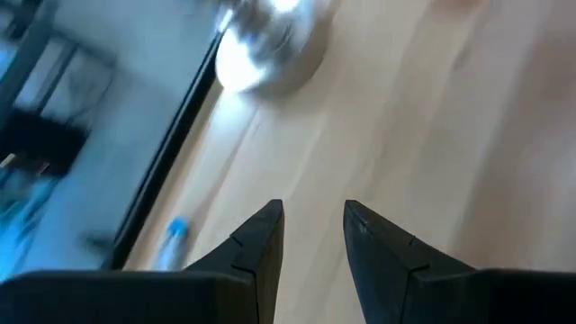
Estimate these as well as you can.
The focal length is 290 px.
How far off is the surface at column 171, row 99 from whoever took this picture (inches)? Reply in plain English. -> The camera is 82.8 inches from the surface at column 171, row 99.
Please verify whether the lens is less than 5.6 inches from the surface at column 157, row 264. -> nope
What depth would a depth sensor at the camera report for the surface at column 72, row 71 (inches)? Reply in plain English. -> About 108.3 inches.
Would you say the surface at column 140, row 249 or the surface at column 544, row 242 is farther from the camera? Reply in plain English. -> The surface at column 140, row 249 sits farther back.
Hey, which is nearer the camera, the surface at column 421, row 244 or the surface at column 345, row 297? Reply in plain English. -> Closer: the surface at column 421, row 244
What's the distance between the surface at column 140, row 249 and the surface at column 421, row 244 (inches)? Reply in plain English. -> That's roughly 14.8 inches.
